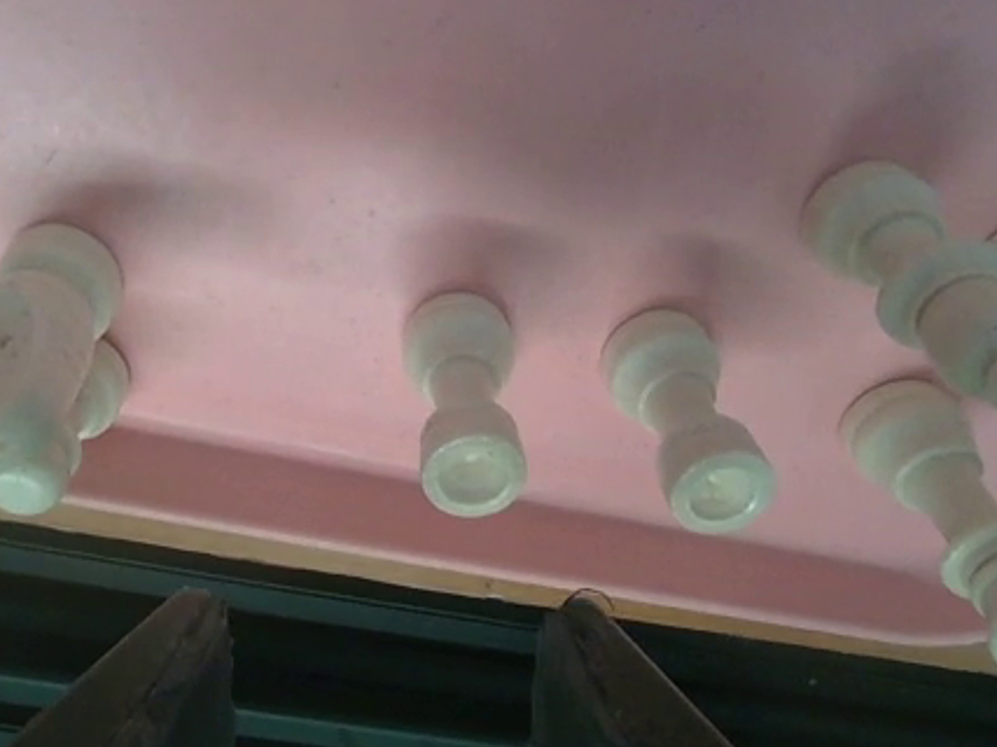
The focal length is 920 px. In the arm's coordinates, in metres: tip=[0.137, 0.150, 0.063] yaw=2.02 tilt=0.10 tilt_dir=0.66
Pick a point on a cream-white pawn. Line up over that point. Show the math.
Cream-white pawn: at (657, 362)
Spot straight below the gripper: (387, 368)
Gap right in the picture ≈ 0.038 m
Gap up in the picture ≈ 0.007 m
Picture right, in the arm's axes = (cos(yaw), sin(yaw)) = (cos(2.02), sin(2.02)) = (-0.434, 0.901)
Picture up, in the arm's axes = (-sin(yaw), cos(yaw)) = (-0.901, -0.434)
Move = gap right · picture right + gap up · picture up = 0.038 · (-0.434, 0.901) + 0.007 · (-0.901, -0.434) = (-0.023, 0.031) m
Target = tip + move = (0.137, 0.150) + (-0.023, 0.031) = (0.114, 0.181) m
Distance to move = √((-0.023)² + 0.031²) = 0.039 m
Lined up to begin with (within 0.02 m)? 0.039 ≥ 0.02, so no
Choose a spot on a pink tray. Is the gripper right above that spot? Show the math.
Pink tray: at (351, 40)
Spot straight below the gripper: (387, 368)
Gap right in the picture ≈ -0.005 m
Gap up in the picture ≈ 0.050 m
Picture right, in the arm's axes = (cos(yaw), sin(yaw)) = (cos(2.02), sin(2.02)) = (-0.434, 0.901)
Picture up, in the arm's axes = (-sin(yaw), cos(yaw)) = (-0.901, -0.434)
Move = gap right · picture right + gap up · picture up = -0.005 · (-0.434, 0.901) + 0.050 · (-0.901, -0.434) = (-0.043, -0.026) m
Target = tip + move = (0.137, 0.150) + (-0.043, -0.026) = (0.094, 0.124) m
Distance to move = √((-0.043)² + (-0.026)²) = 0.050 m
Lined up (within 0.02 m)? 0.050 ≥ 0.02, so no
